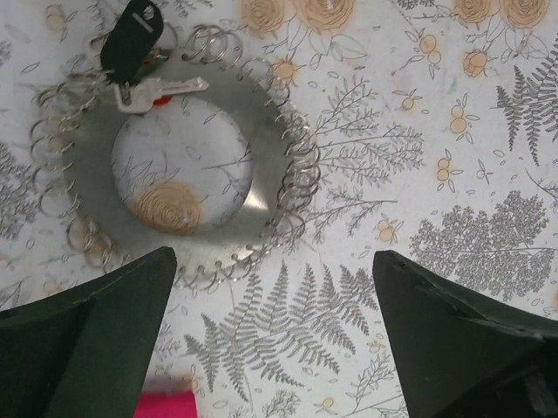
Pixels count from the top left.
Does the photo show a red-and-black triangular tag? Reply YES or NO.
NO
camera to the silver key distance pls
20.3 centimetres
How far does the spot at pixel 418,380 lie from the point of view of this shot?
10.5 centimetres
